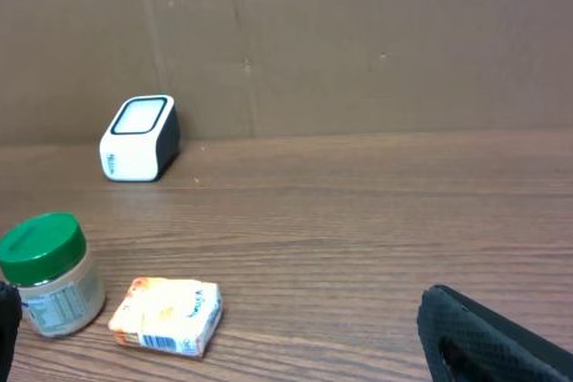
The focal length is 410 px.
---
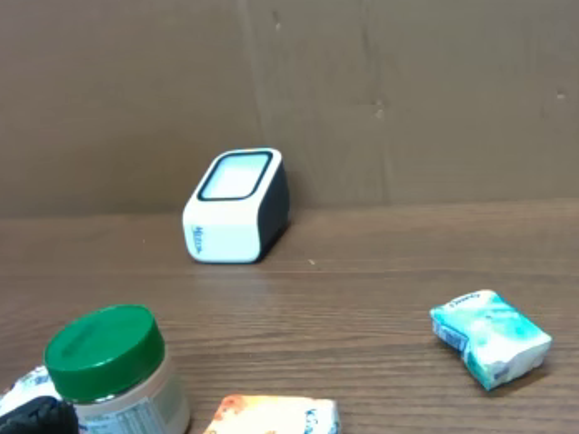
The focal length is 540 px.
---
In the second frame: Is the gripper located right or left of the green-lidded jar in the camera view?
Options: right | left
right
